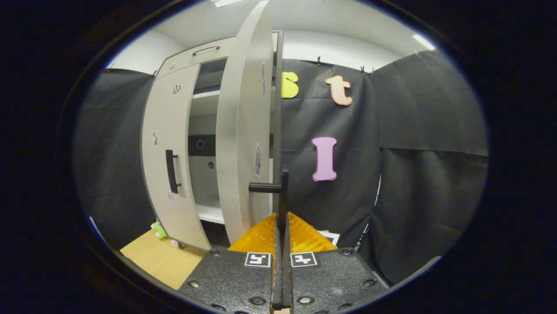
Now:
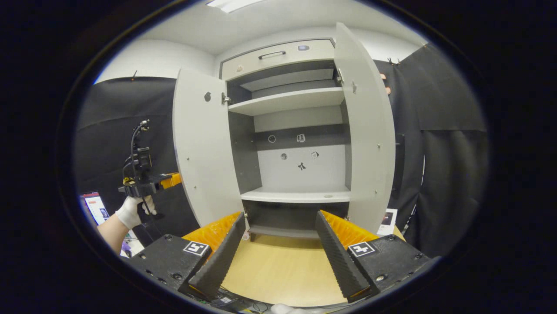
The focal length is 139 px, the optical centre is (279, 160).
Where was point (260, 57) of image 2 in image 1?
[194, 53]
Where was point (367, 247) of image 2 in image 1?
on the gripper
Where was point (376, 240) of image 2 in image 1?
on the gripper
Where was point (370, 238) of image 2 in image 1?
on the gripper
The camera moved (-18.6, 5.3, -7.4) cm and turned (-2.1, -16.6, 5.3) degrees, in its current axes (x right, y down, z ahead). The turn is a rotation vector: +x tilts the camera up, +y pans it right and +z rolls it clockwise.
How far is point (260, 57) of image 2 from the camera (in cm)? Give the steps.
Same point in image 1: (194, 53)
Lens distortion: too large to triangulate
Estimated depth: about 43.8 cm
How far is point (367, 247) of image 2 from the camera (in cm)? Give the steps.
Same point in image 1: it moves with the camera, so can't triangulate
Estimated depth: about 6.1 cm
